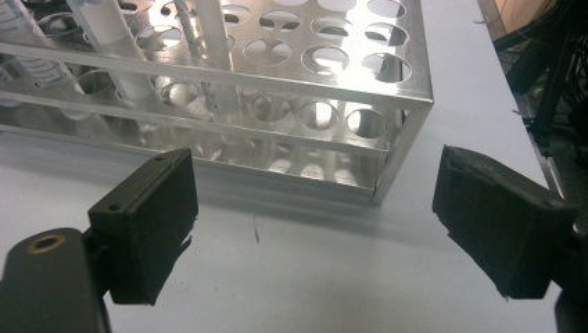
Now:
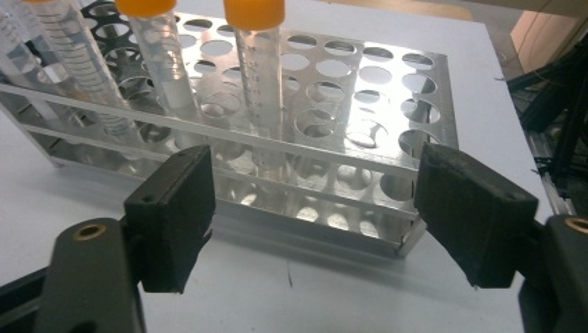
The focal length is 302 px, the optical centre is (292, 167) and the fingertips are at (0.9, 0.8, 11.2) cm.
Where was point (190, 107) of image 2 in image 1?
[123, 42]
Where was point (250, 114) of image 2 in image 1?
[193, 44]
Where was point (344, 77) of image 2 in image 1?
[301, 4]
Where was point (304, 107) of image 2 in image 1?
[255, 36]
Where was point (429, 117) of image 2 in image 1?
[397, 41]
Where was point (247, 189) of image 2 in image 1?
[216, 143]
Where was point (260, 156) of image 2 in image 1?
[211, 98]
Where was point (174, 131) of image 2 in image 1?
[111, 74]
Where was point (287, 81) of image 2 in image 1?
[235, 11]
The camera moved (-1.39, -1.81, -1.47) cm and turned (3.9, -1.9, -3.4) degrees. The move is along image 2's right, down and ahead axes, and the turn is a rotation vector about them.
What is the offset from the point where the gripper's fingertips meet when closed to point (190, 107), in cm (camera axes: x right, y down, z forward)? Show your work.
Match in image 1: (123, 42)
Lens distortion: small
Corrected for the turn = (123, 42) rotated by (-3.9, 1.9, 3.4) degrees = (147, 58)
Disparity in y = 58 - 107 = -49 px
Pixels from centre = 58 - 167 = -109 px
Depth = (focal length × move down - pixels from centre × move ahead) / disparity = (302 × (-1.81) - (-109) × (-1.47)) / (-49) = (-546.62 - 160.23) / (-49) = -706.85 / (-49) = 14.4 cm
Right of the camera = (x - centre x) × depth / focal length = (190 - 292) × 14.4 / 302 = -4.9 cm
Down from the camera = (y - centre y) × depth / focal length = (107 - 167) × 14.4 / 302 = -2.9 cm
Offset = (right, down, depth) - fingertips = (-4.9, -2.9, 14.4) - (0.9, 0.8, 11.2) = (-5.8, -3.7, 3.2) cm
Between the fingers? no
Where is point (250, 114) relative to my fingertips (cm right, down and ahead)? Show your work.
Match in image 1: (193, 44)
Lens distortion: small
Corrected for the turn = (193, 44) rotated by (-3.9, 1.9, 3.4) degrees = (213, 63)
Disparity in y = 63 - 114 = -51 px
Pixels from centre = 63 - 167 = -104 px
Depth = (focal length × move down - pixels from centre × move ahead) / disparity = (302 × (-1.81) - (-104) × (-1.47)) / (-51) = (-546.62 - 152.88) / (-51) = -699.5 / (-51) = 13.7 cm
Right of the camera = (x - centre x) × depth / focal length = (250 - 292) × 13.7 / 302 = -1.9 cm
Down from the camera = (y - centre y) × depth / focal length = (114 - 167) × 13.7 / 302 = -2.4 cm
Offset = (right, down, depth) - fingertips = (-1.9, -2.4, 13.7) - (0.9, 0.8, 11.2) = (-2.8, -3.2, 2.5) cm
Between the fingers? no
